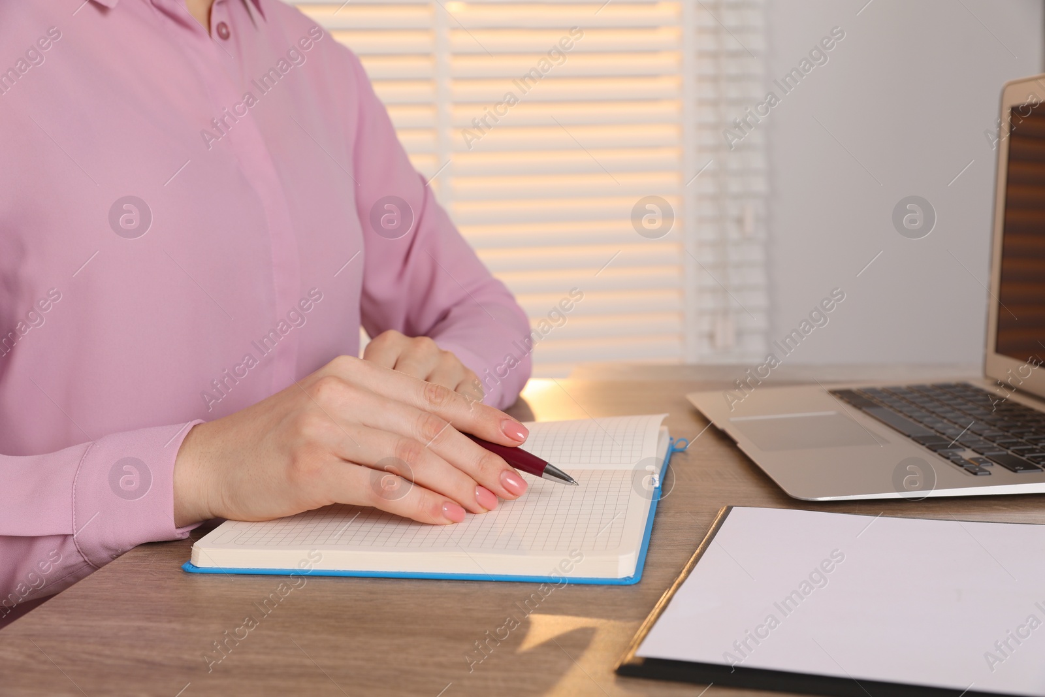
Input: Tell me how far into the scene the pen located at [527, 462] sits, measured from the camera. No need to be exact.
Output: I'd estimate 61 cm.
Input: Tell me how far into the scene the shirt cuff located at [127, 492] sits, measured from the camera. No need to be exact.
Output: I'd estimate 59 cm.
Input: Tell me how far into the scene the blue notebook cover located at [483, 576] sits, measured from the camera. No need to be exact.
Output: I'd estimate 53 cm.
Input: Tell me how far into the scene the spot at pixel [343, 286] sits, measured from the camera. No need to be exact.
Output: I'd estimate 86 cm.
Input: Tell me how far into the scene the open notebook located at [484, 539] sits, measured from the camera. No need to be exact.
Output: I'd estimate 55 cm.
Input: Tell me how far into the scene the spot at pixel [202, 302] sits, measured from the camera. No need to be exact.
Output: I'd estimate 75 cm.
